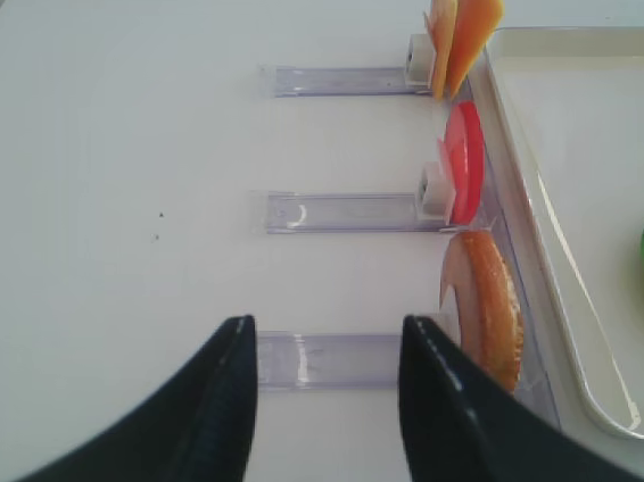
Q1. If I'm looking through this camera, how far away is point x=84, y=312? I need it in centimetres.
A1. 27.5 centimetres

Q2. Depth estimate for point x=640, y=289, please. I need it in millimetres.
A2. 275 millimetres

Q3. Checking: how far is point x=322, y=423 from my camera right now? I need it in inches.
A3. 9.6 inches

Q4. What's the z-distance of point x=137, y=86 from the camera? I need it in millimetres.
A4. 370 millimetres

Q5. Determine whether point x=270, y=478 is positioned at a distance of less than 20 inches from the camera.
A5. yes

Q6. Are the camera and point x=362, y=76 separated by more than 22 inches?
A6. no

